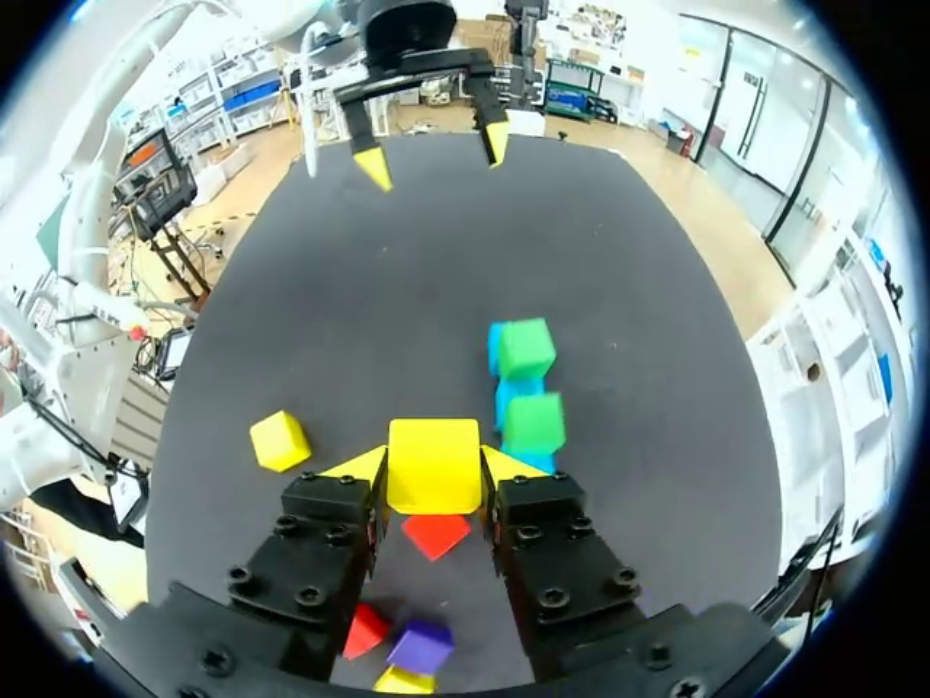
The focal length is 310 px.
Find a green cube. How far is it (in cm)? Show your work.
Pixel: (528, 349)
Edge pixels: (528, 320), (528, 378)
Size in pixels = 378 − 320 = 58 px
Physical size ≈ 3.8 cm
Depth = focal length × physical size / size in pixels = 310 × 3.8 / 58 = 20.3 cm
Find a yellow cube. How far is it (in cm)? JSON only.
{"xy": [433, 454], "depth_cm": 9.7}
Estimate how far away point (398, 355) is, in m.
0.25
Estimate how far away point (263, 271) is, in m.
0.31
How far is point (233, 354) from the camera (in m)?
0.26
